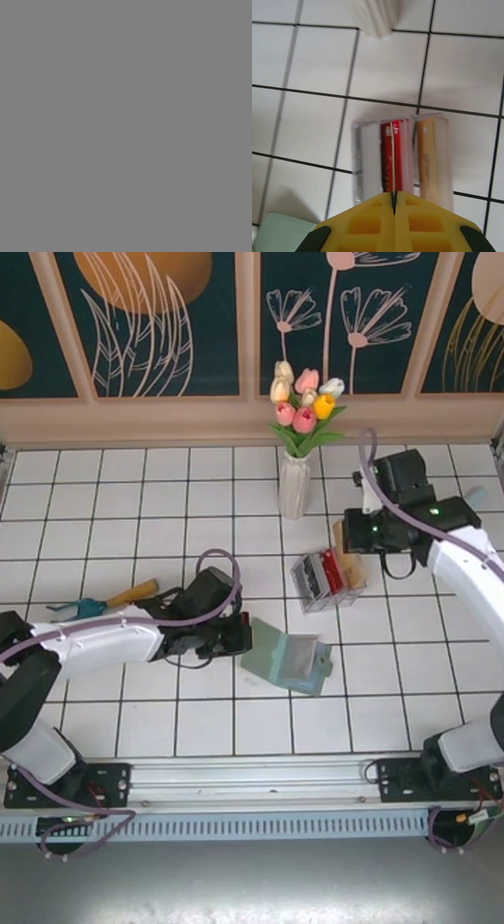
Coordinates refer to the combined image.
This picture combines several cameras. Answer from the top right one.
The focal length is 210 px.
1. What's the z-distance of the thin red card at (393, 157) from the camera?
21.4 centimeters
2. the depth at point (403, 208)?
7.4 centimeters
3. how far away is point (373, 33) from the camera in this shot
27.3 centimeters
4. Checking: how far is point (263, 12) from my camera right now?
33.5 centimeters
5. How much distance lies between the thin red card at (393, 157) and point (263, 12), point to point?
31.2 centimeters
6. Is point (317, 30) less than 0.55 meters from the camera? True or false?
true
